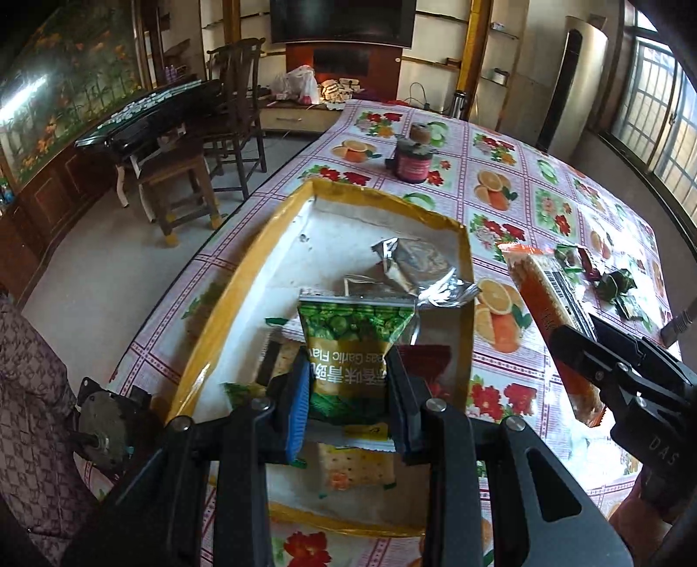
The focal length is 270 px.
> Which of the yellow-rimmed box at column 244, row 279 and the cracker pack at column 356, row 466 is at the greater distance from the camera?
The yellow-rimmed box
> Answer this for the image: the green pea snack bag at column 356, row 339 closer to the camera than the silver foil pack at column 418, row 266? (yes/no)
Yes
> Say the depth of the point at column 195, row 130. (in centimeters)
119.8 cm
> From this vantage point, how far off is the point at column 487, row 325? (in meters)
0.237 m
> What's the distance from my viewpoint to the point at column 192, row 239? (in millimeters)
1284 mm
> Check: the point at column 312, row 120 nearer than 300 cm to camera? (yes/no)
Yes
